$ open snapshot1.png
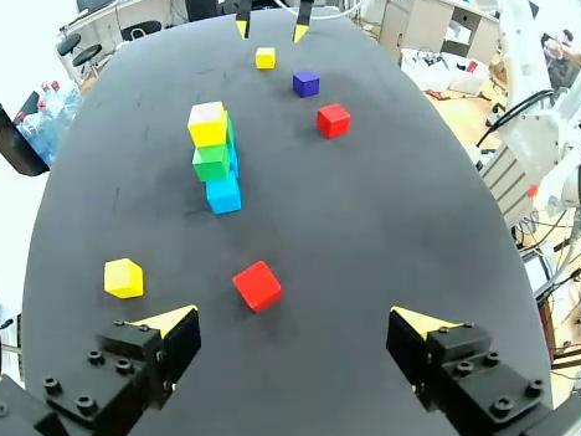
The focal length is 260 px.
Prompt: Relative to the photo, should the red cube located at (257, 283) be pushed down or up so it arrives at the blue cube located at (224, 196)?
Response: up

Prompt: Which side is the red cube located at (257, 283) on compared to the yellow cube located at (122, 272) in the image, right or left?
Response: right

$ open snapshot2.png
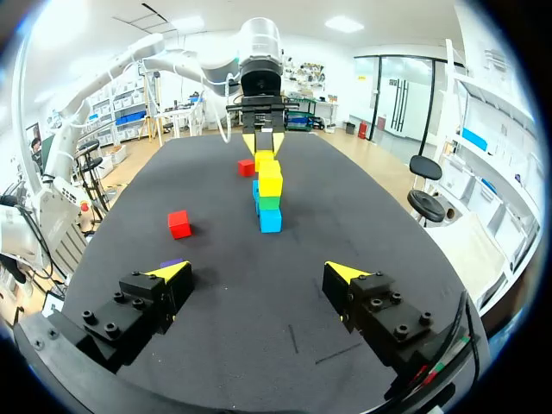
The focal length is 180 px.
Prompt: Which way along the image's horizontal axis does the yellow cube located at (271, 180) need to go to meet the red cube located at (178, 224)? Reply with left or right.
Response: left

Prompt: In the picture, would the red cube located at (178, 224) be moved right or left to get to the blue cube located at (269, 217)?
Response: right

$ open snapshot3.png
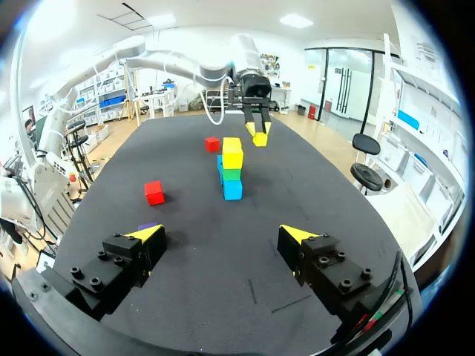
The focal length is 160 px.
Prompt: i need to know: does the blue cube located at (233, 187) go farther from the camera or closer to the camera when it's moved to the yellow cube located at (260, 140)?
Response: farther

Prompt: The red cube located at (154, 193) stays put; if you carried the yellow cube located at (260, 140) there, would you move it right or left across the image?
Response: left

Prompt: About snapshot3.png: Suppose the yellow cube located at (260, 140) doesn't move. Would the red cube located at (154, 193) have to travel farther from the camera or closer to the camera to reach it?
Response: farther

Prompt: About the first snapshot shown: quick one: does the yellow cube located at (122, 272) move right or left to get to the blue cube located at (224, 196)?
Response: right

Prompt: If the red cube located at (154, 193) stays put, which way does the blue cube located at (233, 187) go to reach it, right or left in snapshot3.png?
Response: left

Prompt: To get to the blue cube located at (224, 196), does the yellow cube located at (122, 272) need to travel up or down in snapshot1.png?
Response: up

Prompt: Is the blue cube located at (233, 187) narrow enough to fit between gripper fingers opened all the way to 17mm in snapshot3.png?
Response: no

